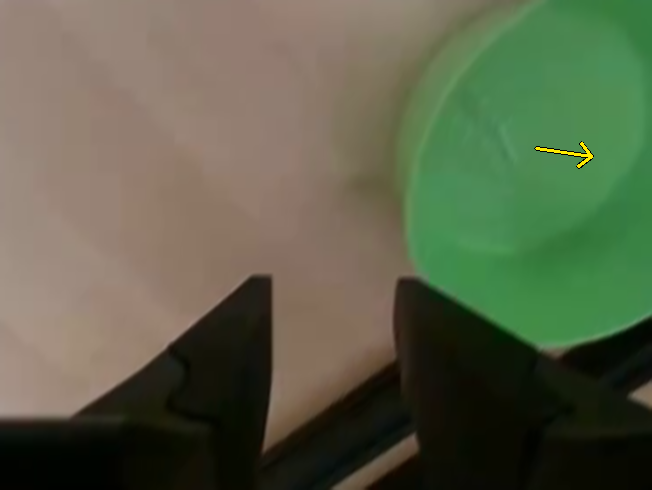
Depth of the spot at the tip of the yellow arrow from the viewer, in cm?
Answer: 21.2 cm.
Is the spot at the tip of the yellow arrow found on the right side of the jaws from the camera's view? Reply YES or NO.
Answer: YES.
